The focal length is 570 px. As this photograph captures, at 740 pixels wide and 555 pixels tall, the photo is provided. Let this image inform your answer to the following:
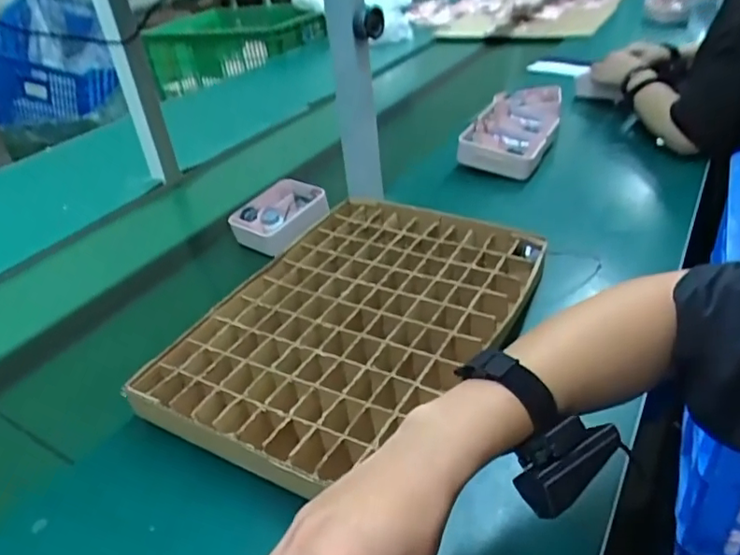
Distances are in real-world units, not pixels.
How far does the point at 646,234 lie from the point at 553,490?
2.609ft

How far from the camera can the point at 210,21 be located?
2.624 meters

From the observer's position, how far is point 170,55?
2.029m

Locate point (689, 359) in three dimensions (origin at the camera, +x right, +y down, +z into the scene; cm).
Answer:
(21.2, 5.4, 37.7)

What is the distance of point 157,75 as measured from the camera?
2.091 meters

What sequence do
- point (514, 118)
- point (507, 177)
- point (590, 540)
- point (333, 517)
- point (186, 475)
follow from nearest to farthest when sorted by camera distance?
point (333, 517), point (590, 540), point (186, 475), point (507, 177), point (514, 118)

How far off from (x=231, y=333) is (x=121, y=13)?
58.5 centimetres

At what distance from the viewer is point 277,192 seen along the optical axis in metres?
0.855

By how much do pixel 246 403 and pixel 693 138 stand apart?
89.9 centimetres

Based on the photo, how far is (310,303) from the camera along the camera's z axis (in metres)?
0.638

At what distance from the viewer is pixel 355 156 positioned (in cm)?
102.7

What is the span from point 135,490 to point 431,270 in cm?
38.8

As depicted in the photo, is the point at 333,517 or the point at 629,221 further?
the point at 629,221

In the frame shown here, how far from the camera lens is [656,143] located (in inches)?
41.80

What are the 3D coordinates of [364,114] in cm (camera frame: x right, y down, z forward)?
(-0.8, -25.1, 87.4)

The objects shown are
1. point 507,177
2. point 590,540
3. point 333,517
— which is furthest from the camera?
point 507,177

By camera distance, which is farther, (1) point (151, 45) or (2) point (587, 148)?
(1) point (151, 45)

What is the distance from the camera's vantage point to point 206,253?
106.9 cm

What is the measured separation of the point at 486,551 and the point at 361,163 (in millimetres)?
752

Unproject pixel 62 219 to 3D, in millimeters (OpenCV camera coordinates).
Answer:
(-527, -100, 972)

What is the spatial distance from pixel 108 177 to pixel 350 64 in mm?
522

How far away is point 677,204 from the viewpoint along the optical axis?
100.4 cm
